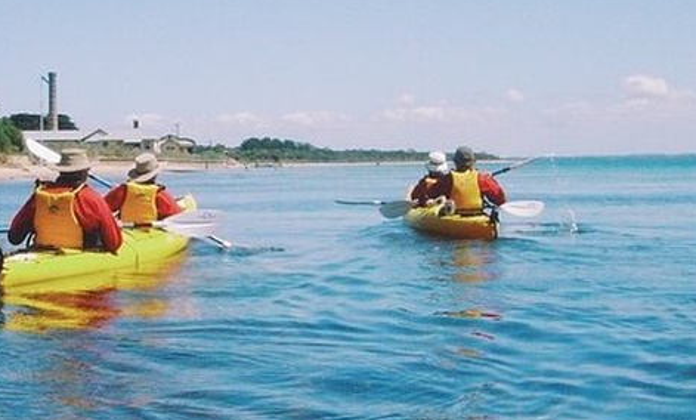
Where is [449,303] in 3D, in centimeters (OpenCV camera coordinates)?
(100, 94, 1030)

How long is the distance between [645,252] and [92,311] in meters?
9.39

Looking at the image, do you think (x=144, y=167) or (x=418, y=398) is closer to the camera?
(x=418, y=398)

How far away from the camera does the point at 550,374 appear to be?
7.07 m

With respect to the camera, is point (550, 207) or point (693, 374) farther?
point (550, 207)

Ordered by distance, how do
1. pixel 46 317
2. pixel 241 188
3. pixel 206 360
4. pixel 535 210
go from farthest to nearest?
pixel 241 188, pixel 535 210, pixel 46 317, pixel 206 360

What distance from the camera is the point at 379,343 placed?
323 inches

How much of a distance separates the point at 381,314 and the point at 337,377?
2.90m

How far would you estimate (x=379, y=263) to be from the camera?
1397cm

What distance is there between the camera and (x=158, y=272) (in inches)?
489

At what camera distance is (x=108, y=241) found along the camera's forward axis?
35.9ft

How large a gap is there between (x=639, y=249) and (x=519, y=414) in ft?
35.9

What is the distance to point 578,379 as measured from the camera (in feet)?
22.8

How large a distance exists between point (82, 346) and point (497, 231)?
31.3ft

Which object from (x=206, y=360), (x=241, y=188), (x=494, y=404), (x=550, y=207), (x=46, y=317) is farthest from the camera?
(x=241, y=188)

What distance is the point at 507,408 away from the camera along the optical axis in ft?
19.8

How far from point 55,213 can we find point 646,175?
64896 millimetres

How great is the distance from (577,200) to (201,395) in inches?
1121

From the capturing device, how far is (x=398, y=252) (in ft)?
50.1

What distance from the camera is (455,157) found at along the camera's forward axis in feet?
53.4

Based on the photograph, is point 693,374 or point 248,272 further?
point 248,272

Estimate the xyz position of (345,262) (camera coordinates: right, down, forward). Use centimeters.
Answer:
(-5, 74, 1435)

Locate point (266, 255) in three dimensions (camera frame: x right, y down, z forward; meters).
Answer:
(-1.24, 0.69, 15.44)
